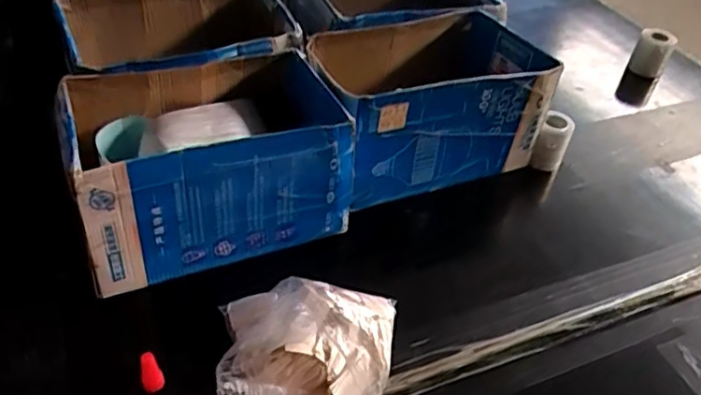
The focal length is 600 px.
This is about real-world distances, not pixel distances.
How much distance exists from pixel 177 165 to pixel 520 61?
18.15 inches

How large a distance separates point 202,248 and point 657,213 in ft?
1.827

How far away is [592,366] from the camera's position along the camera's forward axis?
0.579 meters

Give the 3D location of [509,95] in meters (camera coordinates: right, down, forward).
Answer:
(0.189, -0.120, 0.714)

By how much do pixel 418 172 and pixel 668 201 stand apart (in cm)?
33.4

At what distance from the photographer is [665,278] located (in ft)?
2.224

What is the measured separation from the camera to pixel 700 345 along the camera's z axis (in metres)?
0.613

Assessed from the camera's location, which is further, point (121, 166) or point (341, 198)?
point (341, 198)

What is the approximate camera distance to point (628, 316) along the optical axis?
632mm

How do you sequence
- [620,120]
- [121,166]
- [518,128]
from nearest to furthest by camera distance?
[121,166] → [518,128] → [620,120]

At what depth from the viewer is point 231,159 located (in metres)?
0.564

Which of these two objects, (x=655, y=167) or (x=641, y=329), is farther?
(x=655, y=167)

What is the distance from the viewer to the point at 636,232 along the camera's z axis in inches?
28.56

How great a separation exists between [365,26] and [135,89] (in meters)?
0.303

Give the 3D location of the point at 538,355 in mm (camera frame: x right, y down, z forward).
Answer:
(183, 153, 584)

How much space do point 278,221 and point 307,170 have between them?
0.068m

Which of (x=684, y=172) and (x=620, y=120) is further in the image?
(x=620, y=120)

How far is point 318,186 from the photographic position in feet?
2.059

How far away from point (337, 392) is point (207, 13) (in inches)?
22.61

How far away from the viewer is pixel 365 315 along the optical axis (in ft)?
1.804

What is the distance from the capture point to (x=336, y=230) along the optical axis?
26.82 inches

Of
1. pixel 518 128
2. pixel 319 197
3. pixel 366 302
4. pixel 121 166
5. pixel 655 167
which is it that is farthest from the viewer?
pixel 655 167

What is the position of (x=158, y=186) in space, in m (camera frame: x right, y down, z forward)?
(-0.175, -0.010, 0.547)
